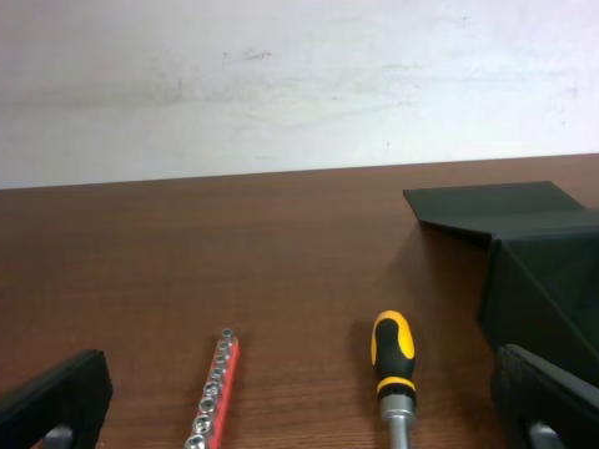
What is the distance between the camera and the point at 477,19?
52.5cm

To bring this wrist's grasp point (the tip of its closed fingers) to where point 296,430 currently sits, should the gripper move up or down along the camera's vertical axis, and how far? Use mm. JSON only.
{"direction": "down", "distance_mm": 99}

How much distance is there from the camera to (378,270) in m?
0.403

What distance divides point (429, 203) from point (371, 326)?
0.765 feet

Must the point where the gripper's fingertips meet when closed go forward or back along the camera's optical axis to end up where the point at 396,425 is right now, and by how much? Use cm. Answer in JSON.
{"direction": "forward", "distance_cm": 14.7}

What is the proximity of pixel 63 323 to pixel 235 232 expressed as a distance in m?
0.196

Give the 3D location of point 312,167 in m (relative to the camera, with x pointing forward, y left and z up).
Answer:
(0.622, -0.020, 0.087)

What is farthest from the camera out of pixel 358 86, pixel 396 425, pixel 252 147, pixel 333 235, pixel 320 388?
pixel 252 147

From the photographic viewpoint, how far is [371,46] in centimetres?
53.7

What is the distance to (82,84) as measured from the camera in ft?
1.787

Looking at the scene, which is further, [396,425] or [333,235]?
[333,235]

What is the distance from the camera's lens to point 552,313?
0.238m

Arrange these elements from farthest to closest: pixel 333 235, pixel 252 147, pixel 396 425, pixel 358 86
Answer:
pixel 252 147 > pixel 358 86 > pixel 333 235 > pixel 396 425

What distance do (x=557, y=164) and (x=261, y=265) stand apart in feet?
1.577

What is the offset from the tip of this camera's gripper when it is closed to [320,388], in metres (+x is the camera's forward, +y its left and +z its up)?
(0.192, -0.015, -0.083)

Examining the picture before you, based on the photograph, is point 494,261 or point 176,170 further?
point 176,170

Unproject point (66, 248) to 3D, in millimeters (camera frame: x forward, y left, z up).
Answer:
(461, 265, -28)

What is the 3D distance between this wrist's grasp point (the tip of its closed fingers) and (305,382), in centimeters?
21.3

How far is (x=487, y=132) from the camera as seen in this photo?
60.5cm

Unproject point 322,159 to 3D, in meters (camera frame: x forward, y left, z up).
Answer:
(0.616, -0.035, 0.099)

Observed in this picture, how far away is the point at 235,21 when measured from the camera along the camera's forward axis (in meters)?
0.516

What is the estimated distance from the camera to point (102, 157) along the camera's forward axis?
1.952ft

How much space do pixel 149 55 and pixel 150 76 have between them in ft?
0.088

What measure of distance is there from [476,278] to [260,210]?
26.7 cm

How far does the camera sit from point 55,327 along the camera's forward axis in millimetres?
352

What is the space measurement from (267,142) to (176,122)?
0.132m

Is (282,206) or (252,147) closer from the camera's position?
(282,206)
